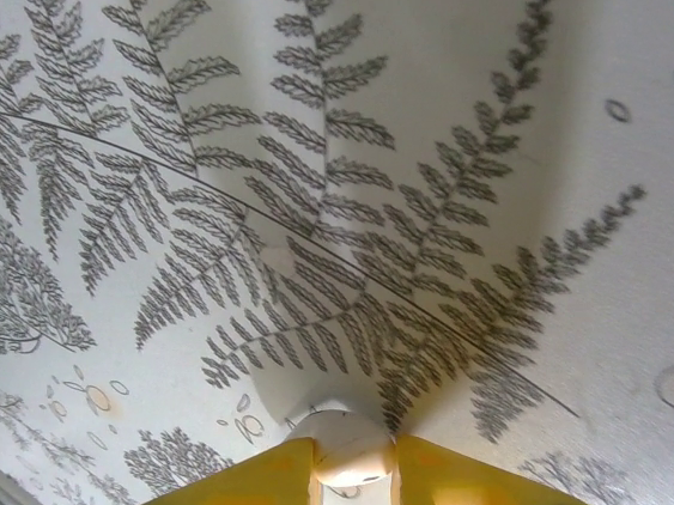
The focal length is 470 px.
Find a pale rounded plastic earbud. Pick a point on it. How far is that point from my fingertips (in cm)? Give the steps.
Where the fingertips would meet: at (354, 461), depth ≈ 9.3 cm
Pale rounded plastic earbud: at (345, 442), depth ≈ 9.1 cm
Ahead = object depth - fingertip depth = 9.1 - 9.3 = -0.2 cm
Right of the fingertips ≈ -0.2 cm
Down from the fingertips ≈ -0.4 cm
Straight-line distance = sqrt(ahead^2 + right^2 + down^2) = sqrt((-0.2)^2 + (-0.2)^2 + (-0.4)^2) = 0.5 cm
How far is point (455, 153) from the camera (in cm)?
6.6
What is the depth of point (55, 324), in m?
0.131
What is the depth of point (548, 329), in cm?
7.1
